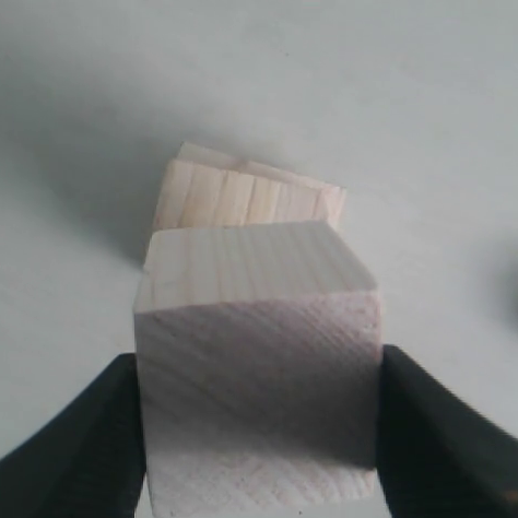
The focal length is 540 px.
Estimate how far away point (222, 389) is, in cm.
9.7
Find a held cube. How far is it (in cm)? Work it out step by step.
Position in the image: (259, 367)
Edge pixels: (139, 375), (380, 359)
Span in pixels = sqrt((380 - 139)^2 + (375 - 359)^2) = 242 px
Physical span: about 4.7 cm
Depth = focal length * physical span / span in pixels = 540 * 4.7 / 242 = 10.5 cm
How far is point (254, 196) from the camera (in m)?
0.188
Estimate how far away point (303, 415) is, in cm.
8.8
